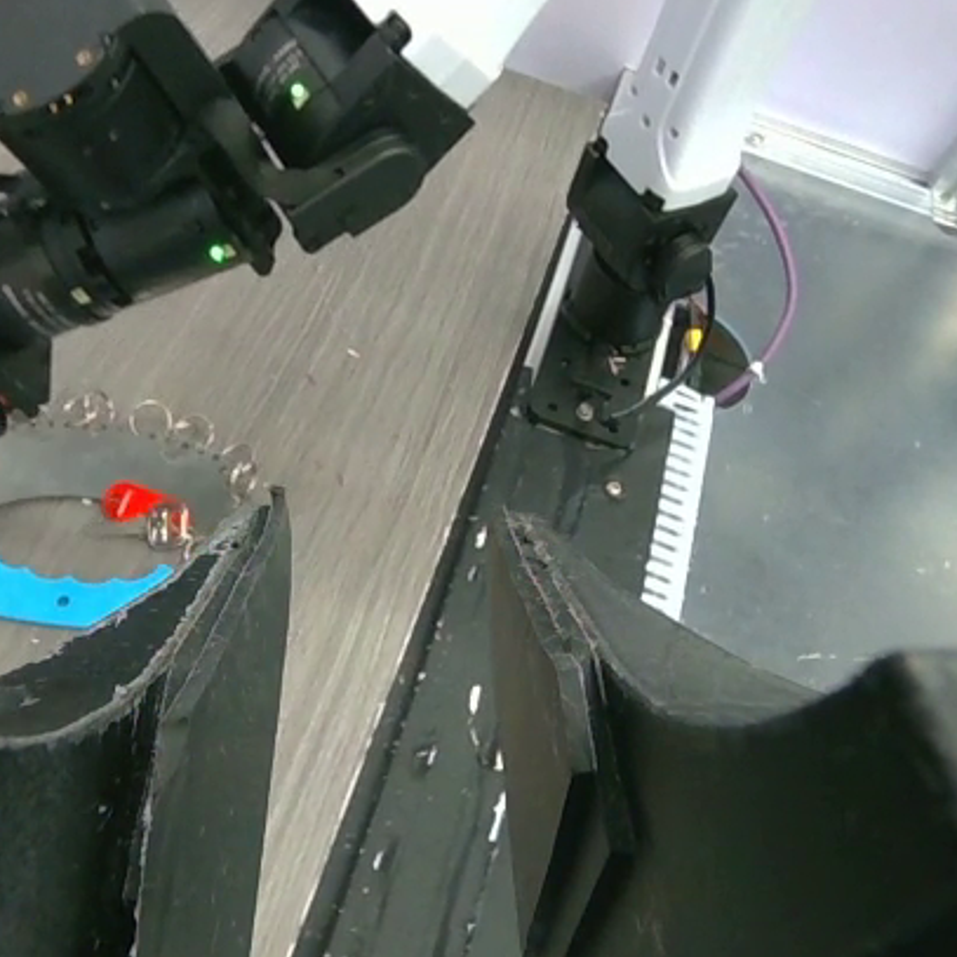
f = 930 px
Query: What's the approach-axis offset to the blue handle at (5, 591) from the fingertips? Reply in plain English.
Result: I'd say 14.7 centimetres.
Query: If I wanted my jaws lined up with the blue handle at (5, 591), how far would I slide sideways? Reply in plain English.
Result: I'd say 19.9 centimetres left.
